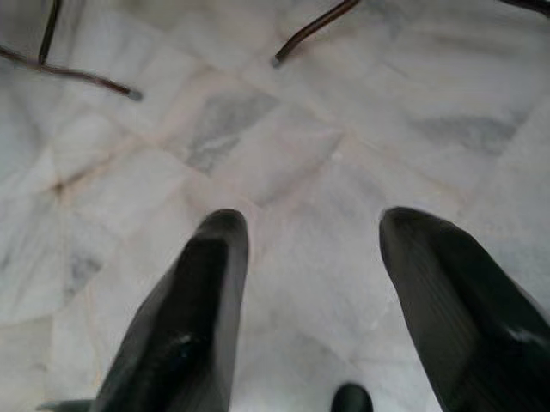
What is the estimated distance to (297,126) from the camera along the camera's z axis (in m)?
0.813

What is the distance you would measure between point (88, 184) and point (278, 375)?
2.113 ft

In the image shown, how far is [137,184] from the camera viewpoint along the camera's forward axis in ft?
2.775

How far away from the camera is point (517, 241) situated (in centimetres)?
63.0

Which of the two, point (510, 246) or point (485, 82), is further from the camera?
point (485, 82)

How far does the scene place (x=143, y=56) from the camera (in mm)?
964

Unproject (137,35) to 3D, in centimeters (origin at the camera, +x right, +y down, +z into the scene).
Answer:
(-39.0, -48.0, 99.4)

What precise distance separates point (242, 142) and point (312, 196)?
216 mm

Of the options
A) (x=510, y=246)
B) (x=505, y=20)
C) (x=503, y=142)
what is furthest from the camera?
(x=505, y=20)

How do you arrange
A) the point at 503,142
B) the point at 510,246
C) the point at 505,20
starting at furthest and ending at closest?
the point at 505,20, the point at 503,142, the point at 510,246

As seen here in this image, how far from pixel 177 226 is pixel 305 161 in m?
0.324

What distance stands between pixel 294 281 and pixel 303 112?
1.289 ft

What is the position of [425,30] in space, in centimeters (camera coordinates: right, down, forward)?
(36.8, -41.9, 84.2)

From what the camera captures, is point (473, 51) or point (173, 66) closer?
point (473, 51)

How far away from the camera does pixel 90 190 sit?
2.848 ft

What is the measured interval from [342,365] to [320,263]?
0.185 meters

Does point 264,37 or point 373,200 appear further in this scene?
point 264,37

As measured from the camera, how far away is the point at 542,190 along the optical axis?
655 millimetres

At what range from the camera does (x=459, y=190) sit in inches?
27.17

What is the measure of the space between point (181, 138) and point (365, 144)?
43.9 centimetres

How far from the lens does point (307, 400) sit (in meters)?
0.617

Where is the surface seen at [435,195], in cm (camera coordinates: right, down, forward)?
(32.1, -1.6, 69.4)

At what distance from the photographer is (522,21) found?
2.717ft
